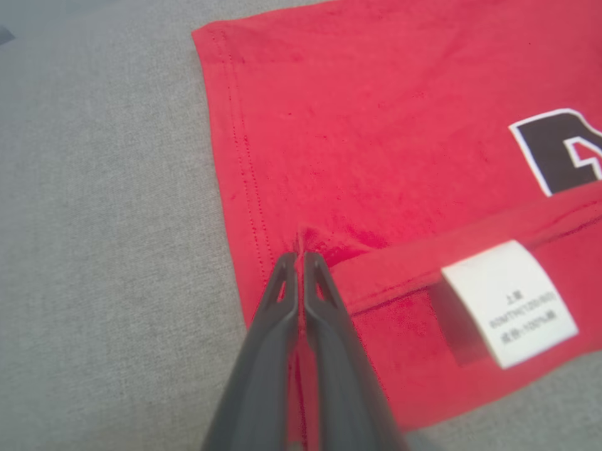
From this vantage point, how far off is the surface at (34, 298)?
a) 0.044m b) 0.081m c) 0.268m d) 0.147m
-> d)
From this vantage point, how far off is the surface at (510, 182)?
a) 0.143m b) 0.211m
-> a)
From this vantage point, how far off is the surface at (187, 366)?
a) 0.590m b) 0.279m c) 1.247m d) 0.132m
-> d)
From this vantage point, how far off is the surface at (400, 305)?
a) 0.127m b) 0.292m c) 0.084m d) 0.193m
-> a)
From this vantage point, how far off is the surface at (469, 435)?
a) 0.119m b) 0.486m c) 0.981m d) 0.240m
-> a)
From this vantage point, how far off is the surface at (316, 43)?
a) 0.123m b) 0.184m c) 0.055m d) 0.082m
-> b)
